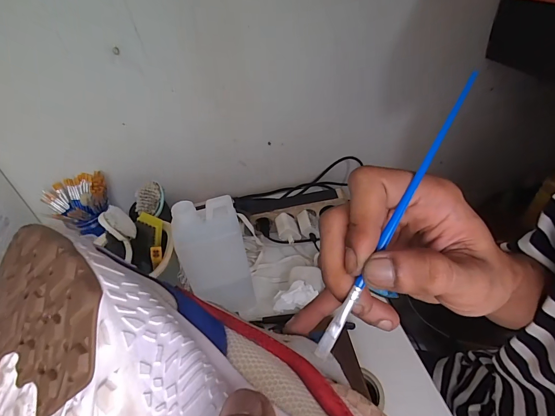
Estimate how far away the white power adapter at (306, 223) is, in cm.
62.0
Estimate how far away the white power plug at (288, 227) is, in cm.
61.6
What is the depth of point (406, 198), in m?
0.163
